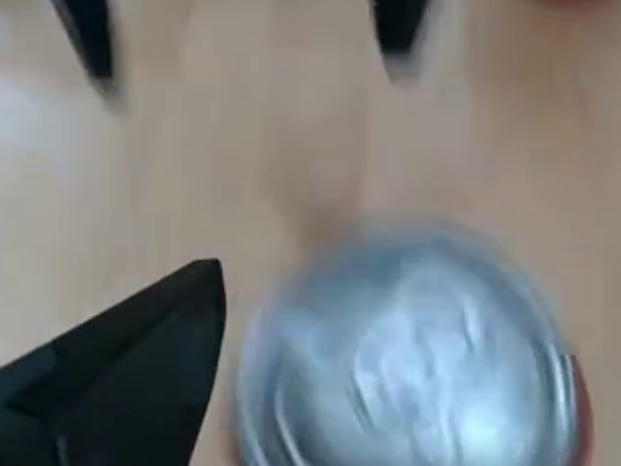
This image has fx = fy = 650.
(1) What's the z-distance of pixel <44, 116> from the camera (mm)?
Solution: Pixel <44, 116> sits about 324 mm away.
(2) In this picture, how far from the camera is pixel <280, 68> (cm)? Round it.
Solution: Its depth is about 32 cm.
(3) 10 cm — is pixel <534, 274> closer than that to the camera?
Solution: nope
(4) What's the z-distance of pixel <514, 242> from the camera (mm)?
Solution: I'd estimate 249 mm.
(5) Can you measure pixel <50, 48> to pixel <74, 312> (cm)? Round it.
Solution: The distance is about 16 cm.
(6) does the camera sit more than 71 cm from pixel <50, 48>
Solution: nope
